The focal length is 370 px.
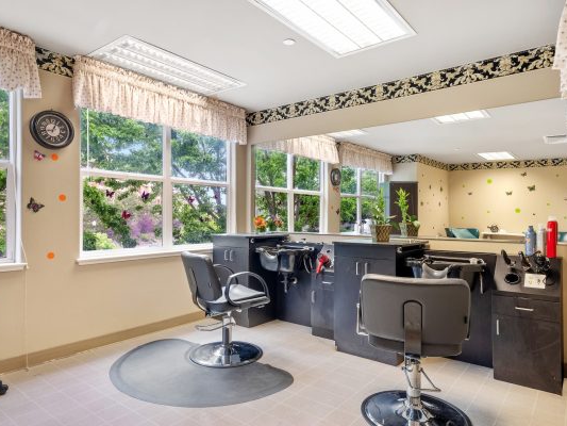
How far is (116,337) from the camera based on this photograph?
11.4 ft

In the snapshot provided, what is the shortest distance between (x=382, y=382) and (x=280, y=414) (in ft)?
2.80

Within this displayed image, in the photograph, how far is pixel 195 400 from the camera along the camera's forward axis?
2387 millimetres

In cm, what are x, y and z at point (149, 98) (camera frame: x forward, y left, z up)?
(363, 132, 113)

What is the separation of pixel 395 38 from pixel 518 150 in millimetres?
1433

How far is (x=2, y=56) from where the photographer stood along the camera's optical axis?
2.70m

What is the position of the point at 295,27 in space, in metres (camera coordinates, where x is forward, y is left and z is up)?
(2.60, -0.08, 1.32)

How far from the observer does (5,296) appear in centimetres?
282

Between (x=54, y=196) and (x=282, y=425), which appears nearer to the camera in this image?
(x=282, y=425)

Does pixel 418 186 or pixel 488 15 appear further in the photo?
pixel 418 186

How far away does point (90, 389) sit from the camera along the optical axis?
2.55 metres

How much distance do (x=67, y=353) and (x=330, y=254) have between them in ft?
8.50

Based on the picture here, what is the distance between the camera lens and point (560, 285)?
2548 mm

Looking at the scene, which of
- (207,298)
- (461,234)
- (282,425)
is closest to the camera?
(282,425)

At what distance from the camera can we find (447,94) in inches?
128

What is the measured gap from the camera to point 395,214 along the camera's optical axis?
3608mm

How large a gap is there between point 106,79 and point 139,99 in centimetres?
33

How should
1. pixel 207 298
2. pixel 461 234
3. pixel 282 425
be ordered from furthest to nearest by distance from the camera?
pixel 461 234 > pixel 207 298 > pixel 282 425

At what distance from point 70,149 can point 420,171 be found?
10.6 ft

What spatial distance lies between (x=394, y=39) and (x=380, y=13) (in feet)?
1.22

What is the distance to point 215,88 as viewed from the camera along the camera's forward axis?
395 centimetres

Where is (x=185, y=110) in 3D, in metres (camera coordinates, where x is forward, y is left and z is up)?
(3.96, 1.06, 1.11)
